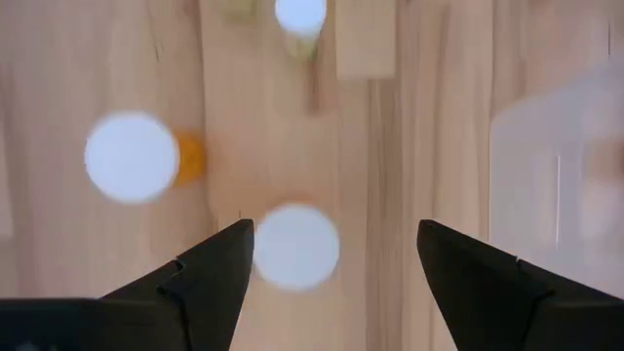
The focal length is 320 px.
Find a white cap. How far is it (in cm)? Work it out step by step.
Position in the image: (131, 151)
Opposite edges: (98, 123), (164, 190)
Size in the image = √((164 − 98)² + (190 − 123)²) = 94 px
True size ≈ 4.6 cm
Depth = focal length × true size / size in the image = 320 × 4.6 / 94 = 15.7 cm
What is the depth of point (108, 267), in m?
0.226
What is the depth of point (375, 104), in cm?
22.4
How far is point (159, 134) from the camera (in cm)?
16.0
